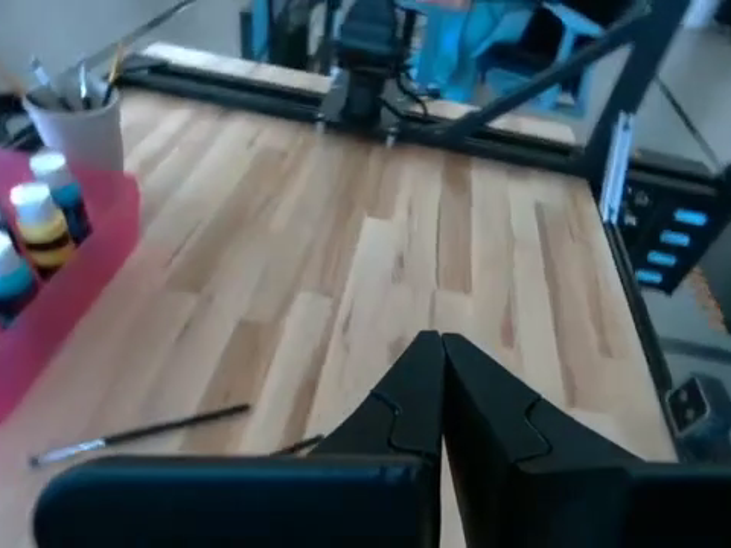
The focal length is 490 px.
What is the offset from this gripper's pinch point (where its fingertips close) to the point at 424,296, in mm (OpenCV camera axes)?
(45, 3, 407)

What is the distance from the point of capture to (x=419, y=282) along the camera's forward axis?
20.92 inches

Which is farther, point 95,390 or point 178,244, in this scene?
point 178,244

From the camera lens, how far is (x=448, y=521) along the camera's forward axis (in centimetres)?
35.0

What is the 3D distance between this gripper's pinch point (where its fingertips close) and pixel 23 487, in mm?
356

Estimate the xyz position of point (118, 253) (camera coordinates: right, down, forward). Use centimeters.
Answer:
(-23.5, -2.0, 48.3)

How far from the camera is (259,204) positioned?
1.957 feet

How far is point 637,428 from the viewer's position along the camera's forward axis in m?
0.425

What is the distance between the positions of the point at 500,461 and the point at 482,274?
1.651 feet

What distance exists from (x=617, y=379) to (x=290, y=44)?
2169 mm

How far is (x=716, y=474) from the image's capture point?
3.4 cm

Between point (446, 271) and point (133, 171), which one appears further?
point (133, 171)

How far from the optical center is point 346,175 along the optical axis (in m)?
0.666

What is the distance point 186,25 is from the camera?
10.893 ft

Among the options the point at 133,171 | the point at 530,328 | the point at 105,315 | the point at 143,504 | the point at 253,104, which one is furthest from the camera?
the point at 253,104

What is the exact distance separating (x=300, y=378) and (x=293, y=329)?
0.054m

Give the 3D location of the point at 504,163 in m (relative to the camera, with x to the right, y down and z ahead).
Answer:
(0.215, -0.170, 0.749)

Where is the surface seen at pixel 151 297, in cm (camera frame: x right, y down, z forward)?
(-19.9, 2.2, 47.1)

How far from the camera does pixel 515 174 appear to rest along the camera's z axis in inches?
28.75

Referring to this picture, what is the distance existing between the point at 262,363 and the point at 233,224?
0.645ft

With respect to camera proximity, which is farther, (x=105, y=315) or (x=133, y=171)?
(x=133, y=171)

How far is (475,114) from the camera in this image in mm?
727

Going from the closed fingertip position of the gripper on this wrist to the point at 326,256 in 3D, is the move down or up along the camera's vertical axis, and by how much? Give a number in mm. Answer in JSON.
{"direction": "up", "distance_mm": 39}

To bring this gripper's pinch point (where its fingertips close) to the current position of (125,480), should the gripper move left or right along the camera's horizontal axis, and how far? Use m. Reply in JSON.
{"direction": "left", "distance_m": 0.034}

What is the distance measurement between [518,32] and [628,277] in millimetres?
1773

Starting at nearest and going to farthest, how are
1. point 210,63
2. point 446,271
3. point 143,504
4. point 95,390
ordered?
point 143,504 < point 95,390 < point 446,271 < point 210,63

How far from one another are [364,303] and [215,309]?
0.142m
